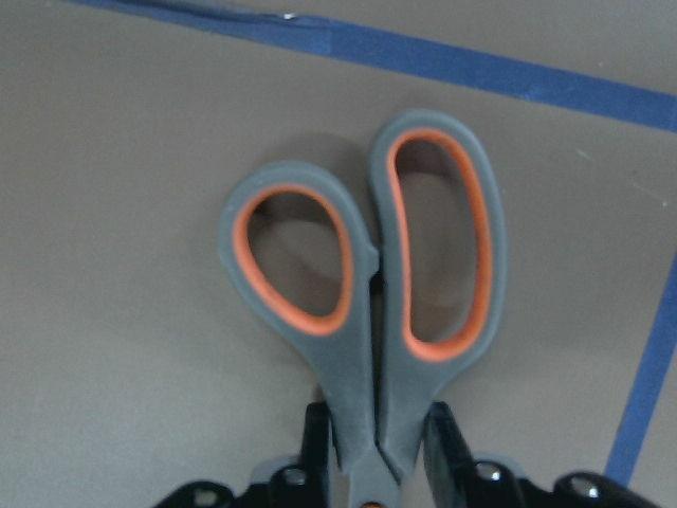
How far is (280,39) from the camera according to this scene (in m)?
0.134

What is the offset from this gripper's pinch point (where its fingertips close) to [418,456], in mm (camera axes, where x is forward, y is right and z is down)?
(-6, 13, 5)

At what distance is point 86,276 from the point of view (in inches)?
5.64

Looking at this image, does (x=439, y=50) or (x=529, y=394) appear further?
(x=529, y=394)

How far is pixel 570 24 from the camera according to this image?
0.137 meters

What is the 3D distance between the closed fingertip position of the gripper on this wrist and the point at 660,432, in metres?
0.094

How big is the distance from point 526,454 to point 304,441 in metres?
0.077

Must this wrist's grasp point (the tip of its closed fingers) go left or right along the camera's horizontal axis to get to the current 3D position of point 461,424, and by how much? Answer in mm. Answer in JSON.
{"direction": "right", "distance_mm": 27}

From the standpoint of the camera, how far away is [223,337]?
0.487 feet

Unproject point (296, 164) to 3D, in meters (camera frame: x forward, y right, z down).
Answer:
(0.137, -0.012, -0.026)

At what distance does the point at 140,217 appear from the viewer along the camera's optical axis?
141mm

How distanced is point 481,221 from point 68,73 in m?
0.122

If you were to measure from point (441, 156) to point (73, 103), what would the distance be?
104mm

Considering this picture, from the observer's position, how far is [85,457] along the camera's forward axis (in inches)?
6.04

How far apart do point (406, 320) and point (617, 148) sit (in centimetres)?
8.0

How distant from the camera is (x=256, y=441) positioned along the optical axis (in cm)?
15.5

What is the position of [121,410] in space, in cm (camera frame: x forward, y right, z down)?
(15.1, -6.7, 4.8)

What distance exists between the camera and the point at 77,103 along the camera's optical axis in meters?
0.135

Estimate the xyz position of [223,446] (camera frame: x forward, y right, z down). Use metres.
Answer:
(0.155, -0.037, 0.060)

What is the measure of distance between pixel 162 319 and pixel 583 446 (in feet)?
0.462

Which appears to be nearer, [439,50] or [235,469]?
[439,50]

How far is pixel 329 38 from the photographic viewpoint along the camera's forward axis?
0.135 meters

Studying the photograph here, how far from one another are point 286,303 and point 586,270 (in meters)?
0.092
